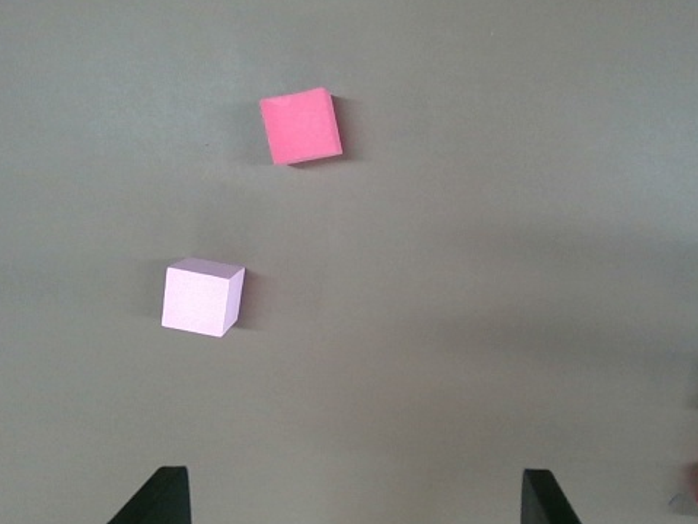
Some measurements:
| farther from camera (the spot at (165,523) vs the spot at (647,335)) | spot at (647,335) |
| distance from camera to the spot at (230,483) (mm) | 654 |
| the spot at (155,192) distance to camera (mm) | 605 |
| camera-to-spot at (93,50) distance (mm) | 586 |
